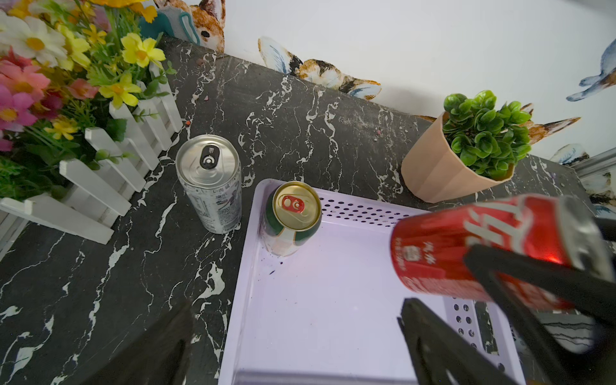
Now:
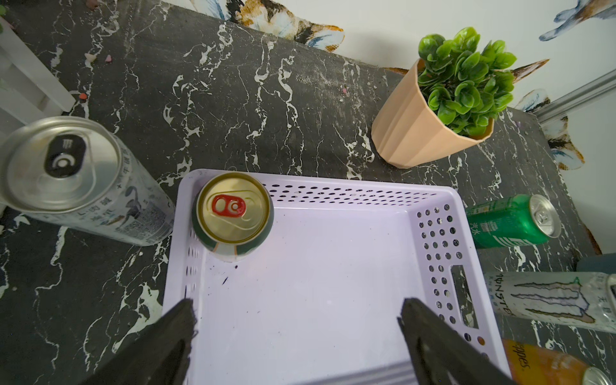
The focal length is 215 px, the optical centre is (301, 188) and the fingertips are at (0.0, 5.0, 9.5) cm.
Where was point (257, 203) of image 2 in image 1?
[312, 206]
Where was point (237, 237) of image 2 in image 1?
[296, 226]
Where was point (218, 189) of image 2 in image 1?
[287, 191]
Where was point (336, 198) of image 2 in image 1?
[367, 217]
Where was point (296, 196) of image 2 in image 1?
[334, 211]
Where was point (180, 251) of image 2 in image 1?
[254, 233]
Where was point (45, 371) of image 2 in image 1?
[143, 312]
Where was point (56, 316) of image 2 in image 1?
[154, 273]
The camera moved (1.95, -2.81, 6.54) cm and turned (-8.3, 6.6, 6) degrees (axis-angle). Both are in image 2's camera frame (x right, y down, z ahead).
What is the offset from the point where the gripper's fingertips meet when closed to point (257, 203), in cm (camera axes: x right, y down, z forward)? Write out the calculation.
Same point in image 1: (312, 206)
Lens distortion: small
With the camera's turn undone = (312, 206) rotated by (8.3, -6.6, -6) degrees = (287, 175)
Disparity in x = 287 - 257 = 30 px
Pixels from centre = 287 - 301 = -14 px
Depth = (focal length × move right - pixels from centre × move ahead) / disparity = (215 × 1.95 - (-14) × 6.54) / 30 = (419.25 - (-91.56)) / 30 = 510.81 / 30 = 17.0 cm
Right of the camera = (x - centre x) × depth / focal length = (257 - 301) × 17.0 / 215 = -3.5 cm
Down from the camera = (y - centre y) × depth / focal length = (203 - 188) × 17.0 / 215 = 1.2 cm
Offset = (right, down, depth) - fingertips = (-3.5, 1.2, 17.0) - (0.0, 5.0, 9.5) = (-3.5, -3.8, 7.5) cm
Between the fingers? no
